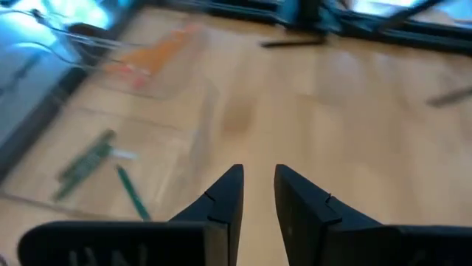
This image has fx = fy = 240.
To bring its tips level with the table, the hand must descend seven inches.
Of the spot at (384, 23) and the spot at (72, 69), the spot at (72, 69) is lower.
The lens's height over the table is eleven inches.
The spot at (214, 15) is zero inches above the table.
